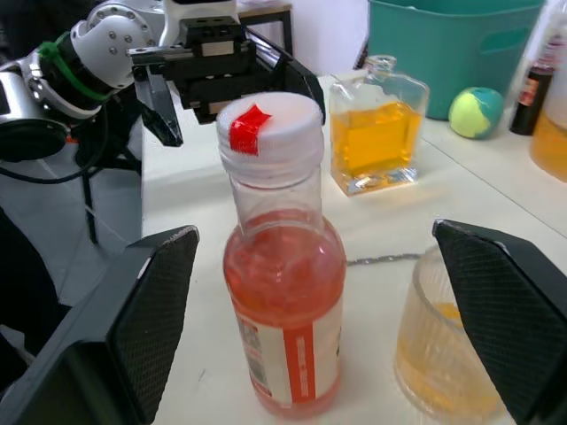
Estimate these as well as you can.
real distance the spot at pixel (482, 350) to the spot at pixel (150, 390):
0.075 m.
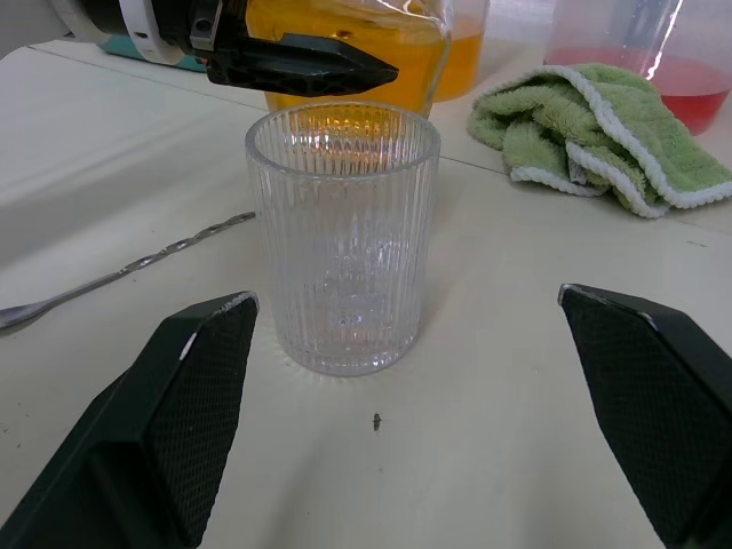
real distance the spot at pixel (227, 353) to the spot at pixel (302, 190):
0.067 m.
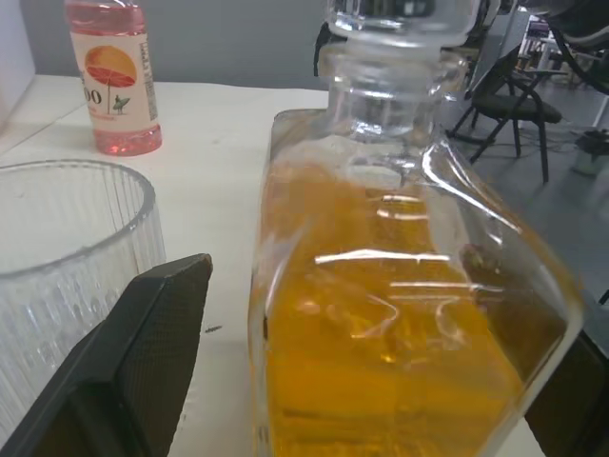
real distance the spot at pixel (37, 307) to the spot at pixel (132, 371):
0.044 m.
